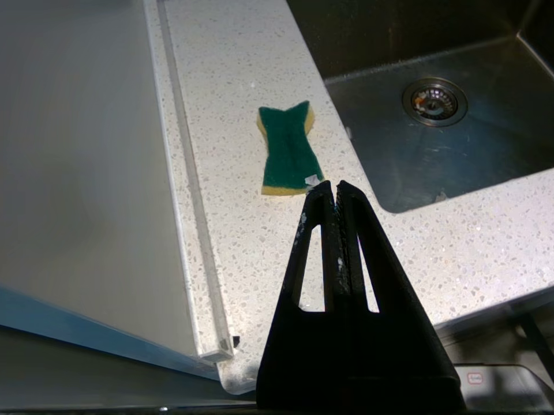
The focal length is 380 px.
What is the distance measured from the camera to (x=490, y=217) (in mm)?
303

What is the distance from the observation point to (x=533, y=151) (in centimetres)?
58.4

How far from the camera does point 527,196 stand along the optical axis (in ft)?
1.017

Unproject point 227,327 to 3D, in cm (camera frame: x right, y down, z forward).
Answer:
(-3.8, 9.1, 28.7)

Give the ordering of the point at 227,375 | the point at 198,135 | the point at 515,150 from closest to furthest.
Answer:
the point at 227,375 → the point at 198,135 → the point at 515,150

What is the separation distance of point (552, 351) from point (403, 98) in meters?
0.771

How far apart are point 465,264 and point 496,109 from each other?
0.470m

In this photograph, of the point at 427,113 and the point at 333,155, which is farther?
the point at 427,113

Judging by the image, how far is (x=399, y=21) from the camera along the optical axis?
0.628 metres

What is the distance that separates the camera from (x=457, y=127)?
24.33 inches

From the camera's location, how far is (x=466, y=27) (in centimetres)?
66.7

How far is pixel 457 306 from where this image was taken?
0.272 metres

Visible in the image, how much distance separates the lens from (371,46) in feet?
2.168

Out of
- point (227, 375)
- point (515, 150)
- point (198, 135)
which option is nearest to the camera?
point (227, 375)

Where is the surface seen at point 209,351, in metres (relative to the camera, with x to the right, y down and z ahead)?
(-0.046, 0.099, 0.257)

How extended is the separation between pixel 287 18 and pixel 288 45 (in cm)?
4.6

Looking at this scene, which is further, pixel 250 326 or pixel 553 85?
pixel 553 85

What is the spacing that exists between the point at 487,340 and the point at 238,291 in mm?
1010

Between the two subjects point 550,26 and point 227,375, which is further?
point 550,26

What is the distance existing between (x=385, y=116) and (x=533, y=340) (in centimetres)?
79.7

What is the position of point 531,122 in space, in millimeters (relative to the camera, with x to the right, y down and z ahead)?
(437, -146, 612)

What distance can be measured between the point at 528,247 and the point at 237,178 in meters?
0.256

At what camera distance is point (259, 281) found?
303mm
